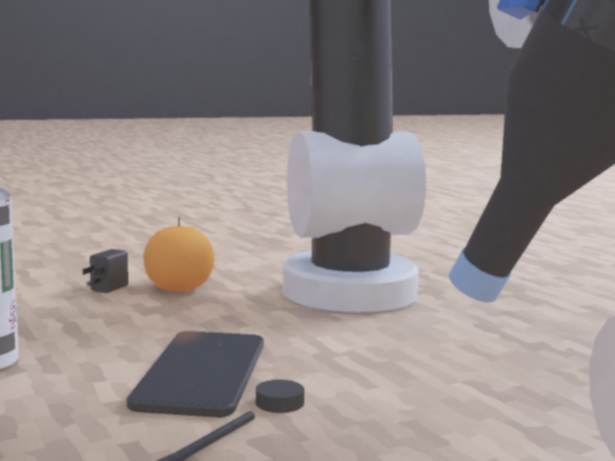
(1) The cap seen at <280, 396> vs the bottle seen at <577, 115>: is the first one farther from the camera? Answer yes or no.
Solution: yes
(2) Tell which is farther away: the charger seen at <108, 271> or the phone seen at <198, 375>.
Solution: the charger
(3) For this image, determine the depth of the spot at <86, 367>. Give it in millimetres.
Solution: 636 mm
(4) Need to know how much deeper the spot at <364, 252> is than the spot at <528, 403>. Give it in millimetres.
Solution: 213 mm
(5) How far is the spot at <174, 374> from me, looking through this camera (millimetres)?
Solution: 605 mm
